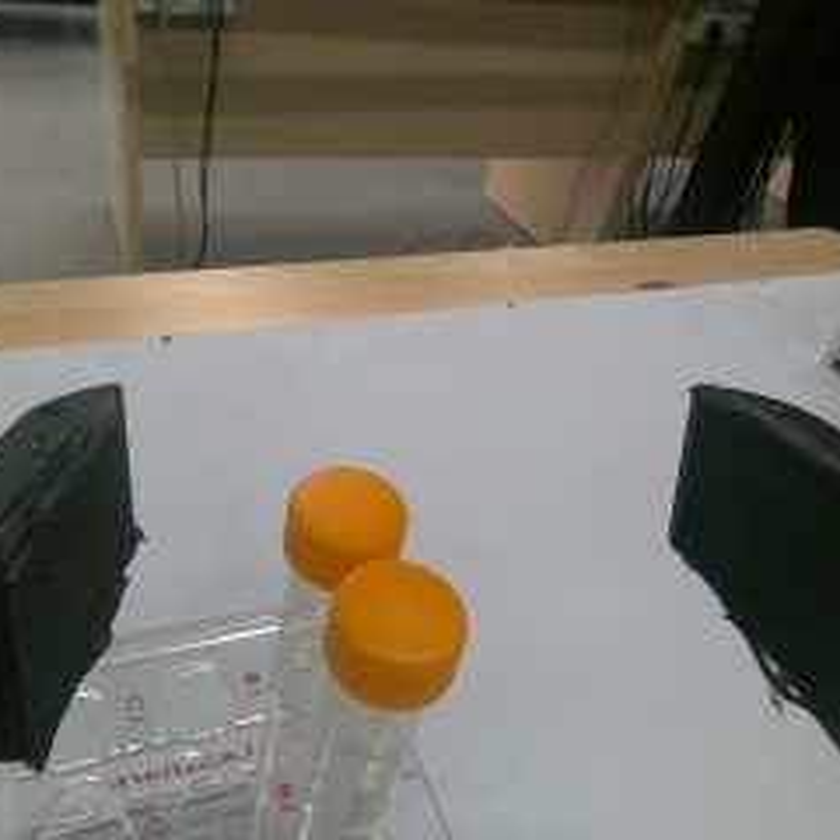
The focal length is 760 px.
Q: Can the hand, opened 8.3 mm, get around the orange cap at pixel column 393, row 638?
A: no
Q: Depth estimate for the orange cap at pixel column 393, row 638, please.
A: 109 mm
